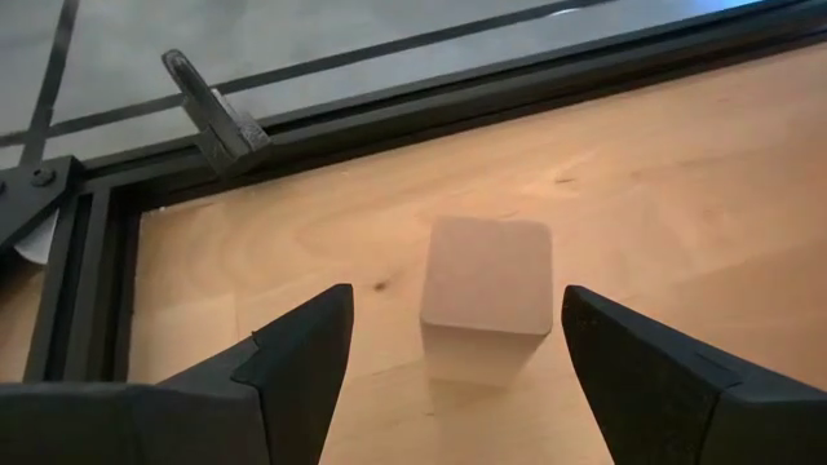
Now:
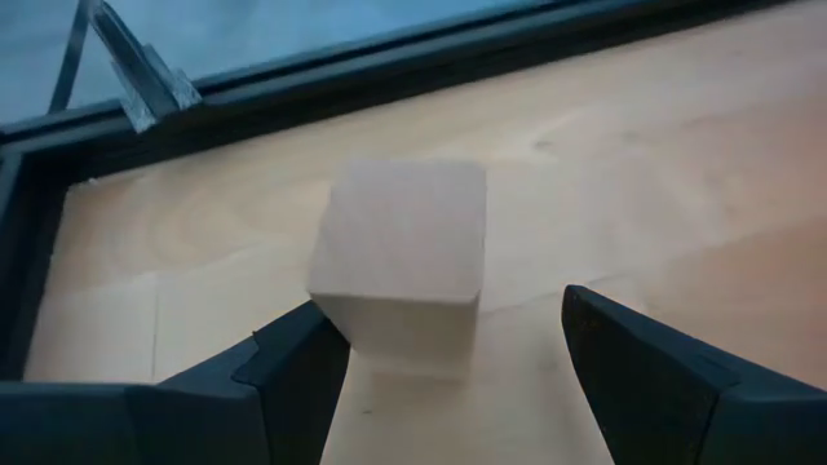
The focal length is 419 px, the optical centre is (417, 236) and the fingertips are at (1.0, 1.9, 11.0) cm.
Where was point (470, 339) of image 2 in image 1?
[526, 358]
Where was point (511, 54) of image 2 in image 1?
[532, 100]
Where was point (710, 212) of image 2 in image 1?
[706, 243]
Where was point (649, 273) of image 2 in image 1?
[657, 295]
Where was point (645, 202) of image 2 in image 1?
[652, 233]
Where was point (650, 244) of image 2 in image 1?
[657, 270]
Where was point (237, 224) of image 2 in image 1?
[301, 250]
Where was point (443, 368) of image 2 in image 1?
[494, 379]
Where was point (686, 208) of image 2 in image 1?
[687, 239]
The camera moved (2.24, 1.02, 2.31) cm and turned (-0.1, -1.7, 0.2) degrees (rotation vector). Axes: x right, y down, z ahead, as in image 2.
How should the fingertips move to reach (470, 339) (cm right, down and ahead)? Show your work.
Match in image 1: (526, 358)
Lens distortion: small
Without the rotation = (526, 358) rotated by (0.1, 1.7, -0.2) degrees = (540, 358)
Shift in x = 540 - 470 = 70 px
Pixels from centre = 540 - 417 = 123 px
Depth = (focal length * move right - pixels from centre * move ahead) / shift = (419 * 2.24 - 123 * 2.31) / 70 = (938.56 - 284.13) / 70 = 654.43 / 70 = 9.3 cm
Right of the camera = (x - centre x) * depth / focal length = (470 - 417) * 9.3 / 419 = 1.2 cm
Down from the camera = (y - centre y) * depth / focal length = (339 - 236) * 9.3 / 419 = 2.3 cm
Offset = (right, down, depth) - fingertips = (1.2, 2.3, 9.3) - (1.0, 1.9, 11.0) = (0.2, 0.4, -1.7) cm
Between the fingers? yes
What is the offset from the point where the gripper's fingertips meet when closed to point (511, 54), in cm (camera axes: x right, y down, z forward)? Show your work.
Match in image 1: (532, 100)
Lens distortion: small
Without the rotation = (532, 100) rotated by (0.1, 1.7, -0.2) degrees = (545, 98)
Shift in y = 98 - 54 = 44 px
Pixels from centre = 98 - 236 = -138 px
Depth = (focal length * move down - pixels from centre * move ahead) / shift = (419 * 1.02 - (-138) * 2.31) / 44 = (427.38 - (-318.78)) / 44 = 746.16 / 44 = 17.0 cm
Right of the camera = (x - centre x) * depth / focal length = (511 - 417) * 17.0 / 419 = 3.8 cm
Down from the camera = (y - centre y) * depth / focal length = (54 - 236) * 17.0 / 419 = -7.4 cm
Offset = (right, down, depth) - fingertips = (3.8, -7.4, 17.0) - (1.0, 1.9, 11.0) = (2.8, -9.3, 6.0) cm
Between the fingers? no
